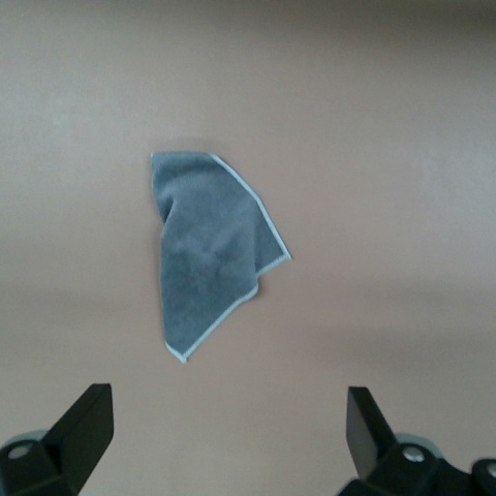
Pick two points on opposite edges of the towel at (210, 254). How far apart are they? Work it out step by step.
Real span ≈ 17.0 cm
Endpoints: (161, 258), (286, 248)
Span in pixels = √((286 - 161)² + (258 - 248)²) = 125 px
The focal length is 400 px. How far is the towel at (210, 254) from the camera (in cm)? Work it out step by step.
Distance from the camera = focal length × real span / span in pixels = 400 × 17.0 / 125 = 54.4 cm
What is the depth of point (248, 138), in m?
0.521
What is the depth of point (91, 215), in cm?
53.7
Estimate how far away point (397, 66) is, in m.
0.506
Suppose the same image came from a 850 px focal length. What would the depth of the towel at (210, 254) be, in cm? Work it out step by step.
Distance from the camera = focal length × real span / span in pixels = 850 × 17.0 / 125 = 115.6 cm
